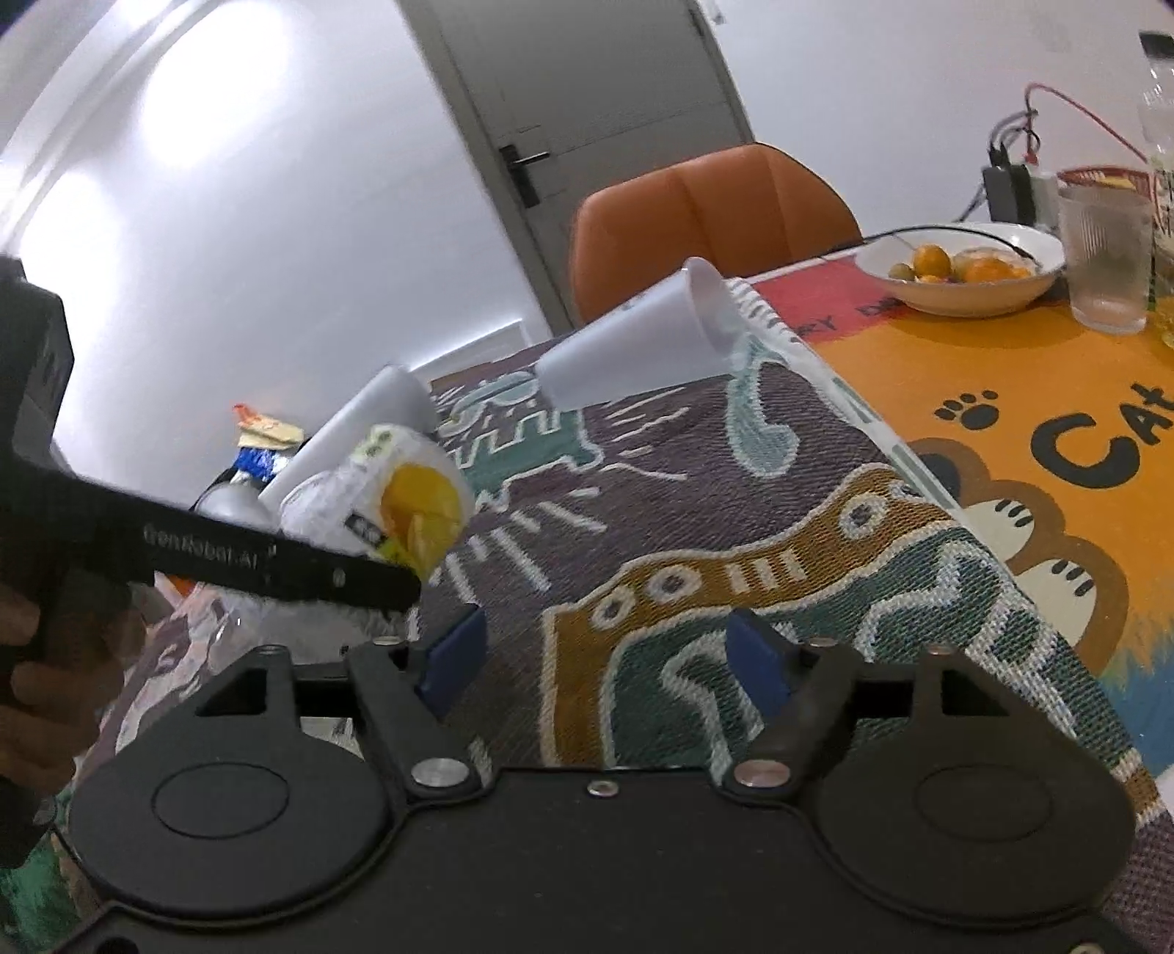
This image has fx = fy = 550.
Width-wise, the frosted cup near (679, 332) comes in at 0.066m.
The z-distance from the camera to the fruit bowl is 0.314m.
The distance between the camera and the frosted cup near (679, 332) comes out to 0.345m.
